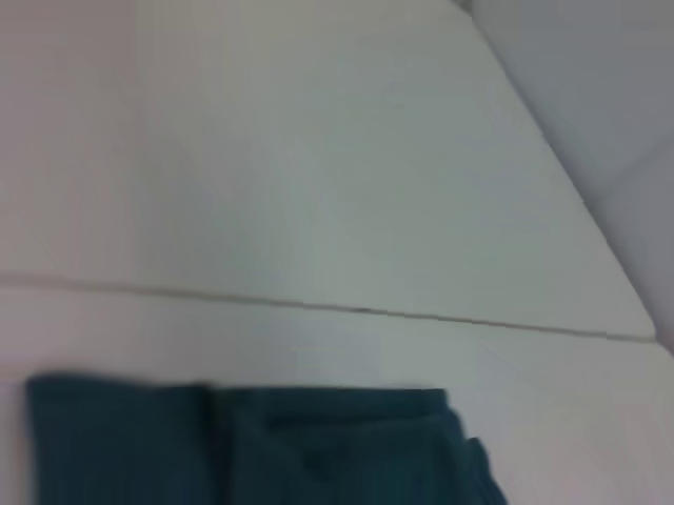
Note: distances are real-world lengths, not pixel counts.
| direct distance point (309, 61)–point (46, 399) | 42.2 cm |
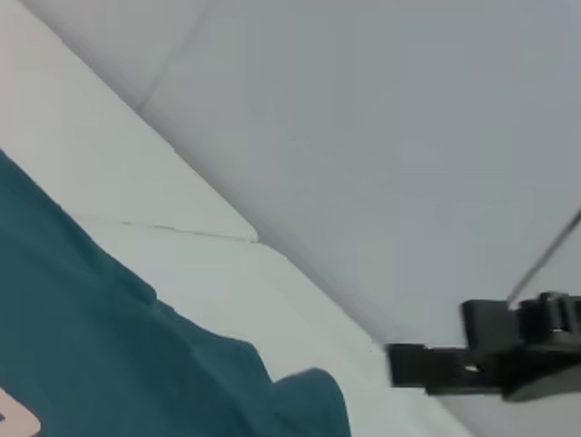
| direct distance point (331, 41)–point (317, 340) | 27.6 cm |
